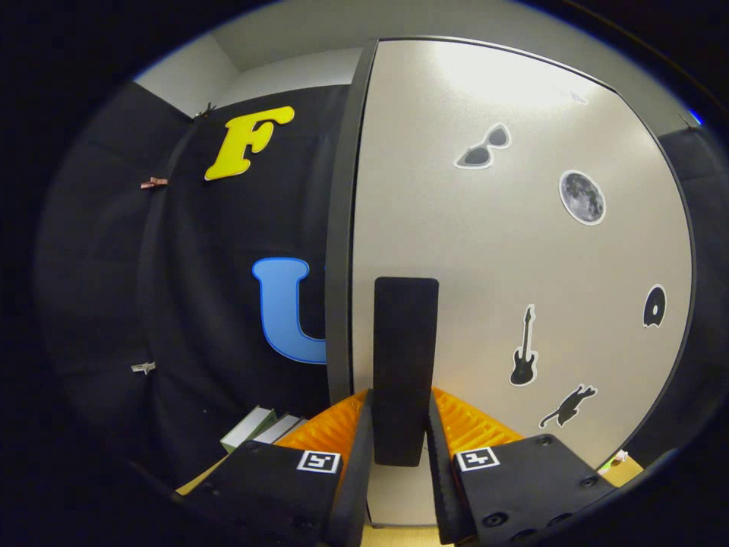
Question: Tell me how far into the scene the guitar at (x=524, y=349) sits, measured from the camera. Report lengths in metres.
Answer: 0.111 metres

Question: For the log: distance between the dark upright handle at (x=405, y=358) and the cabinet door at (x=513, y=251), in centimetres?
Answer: 8.4 centimetres

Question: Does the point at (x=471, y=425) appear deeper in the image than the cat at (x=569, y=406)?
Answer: No

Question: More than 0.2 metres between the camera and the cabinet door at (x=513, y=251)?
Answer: No

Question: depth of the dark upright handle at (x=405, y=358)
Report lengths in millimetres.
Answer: 101 millimetres

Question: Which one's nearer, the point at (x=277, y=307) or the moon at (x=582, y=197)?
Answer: The moon at (x=582, y=197)

